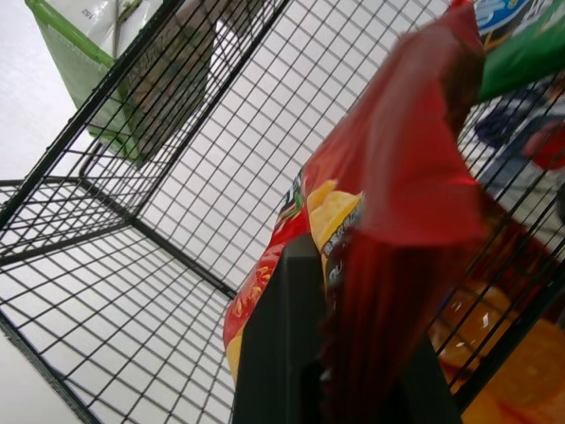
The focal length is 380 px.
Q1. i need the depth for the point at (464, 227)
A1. 75 millimetres.

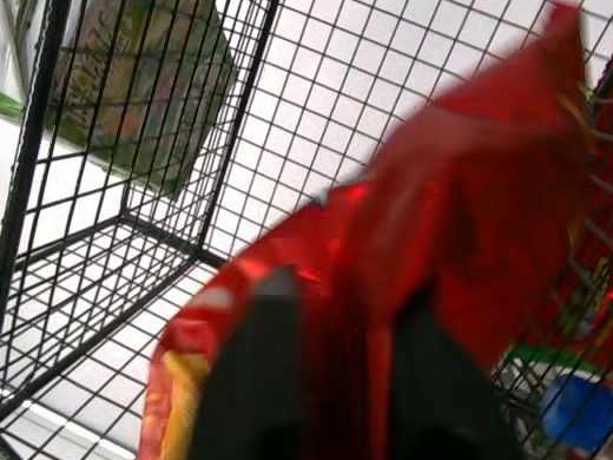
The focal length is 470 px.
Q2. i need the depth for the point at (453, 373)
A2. 65 millimetres.

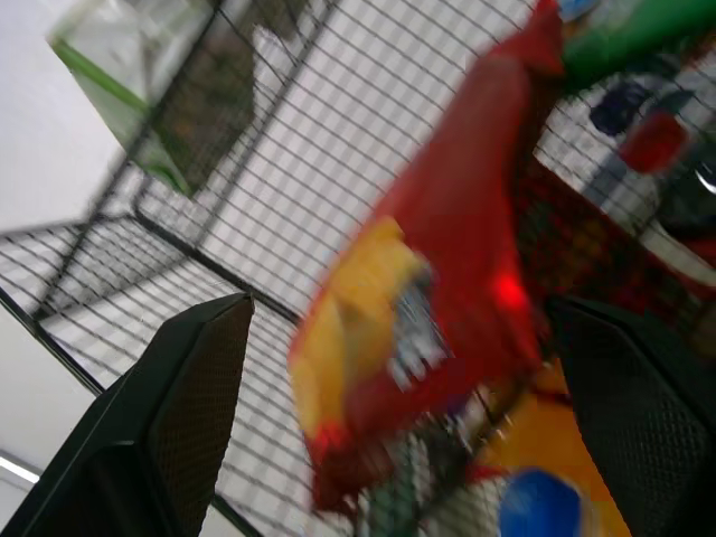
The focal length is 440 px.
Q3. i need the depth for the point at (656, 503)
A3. 67 millimetres.

